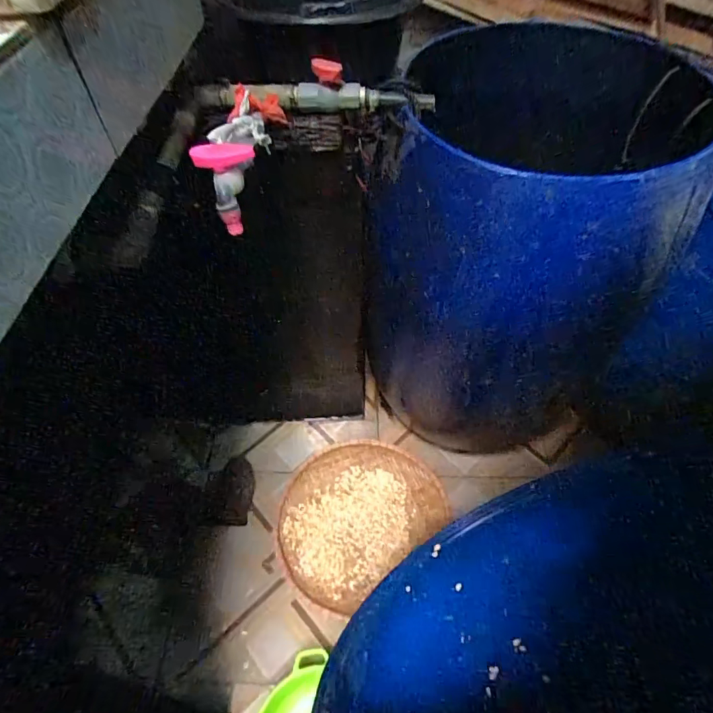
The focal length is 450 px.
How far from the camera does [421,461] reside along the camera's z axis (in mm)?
1013

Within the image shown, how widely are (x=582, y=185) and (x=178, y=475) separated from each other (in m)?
0.967

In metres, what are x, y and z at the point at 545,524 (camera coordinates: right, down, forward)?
(0.314, 0.280, 0.743)

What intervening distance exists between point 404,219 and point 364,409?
62.2 cm

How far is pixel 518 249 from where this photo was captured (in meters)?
0.526

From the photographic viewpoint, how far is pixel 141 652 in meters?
0.809

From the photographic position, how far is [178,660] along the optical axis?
814 millimetres

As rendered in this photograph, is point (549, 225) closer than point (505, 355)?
Yes

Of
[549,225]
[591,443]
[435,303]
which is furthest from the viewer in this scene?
[591,443]

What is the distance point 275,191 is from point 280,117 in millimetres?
107

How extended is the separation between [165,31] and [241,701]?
102.1 cm

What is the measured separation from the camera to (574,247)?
1.710ft

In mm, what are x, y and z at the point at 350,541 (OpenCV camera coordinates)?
(-12, 396, 956)

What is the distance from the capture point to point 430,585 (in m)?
0.718

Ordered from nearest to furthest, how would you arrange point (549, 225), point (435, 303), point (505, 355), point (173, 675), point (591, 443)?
point (549, 225), point (435, 303), point (505, 355), point (173, 675), point (591, 443)

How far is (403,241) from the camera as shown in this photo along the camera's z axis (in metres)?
0.603

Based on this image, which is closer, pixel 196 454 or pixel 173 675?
pixel 173 675

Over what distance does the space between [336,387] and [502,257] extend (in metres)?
0.615

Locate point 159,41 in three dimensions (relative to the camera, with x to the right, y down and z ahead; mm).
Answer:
(-212, -339, 482)

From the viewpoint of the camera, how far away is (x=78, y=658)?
0.778 meters

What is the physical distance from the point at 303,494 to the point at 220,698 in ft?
1.256

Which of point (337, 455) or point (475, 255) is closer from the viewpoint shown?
point (475, 255)

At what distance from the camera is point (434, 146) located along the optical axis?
516 millimetres
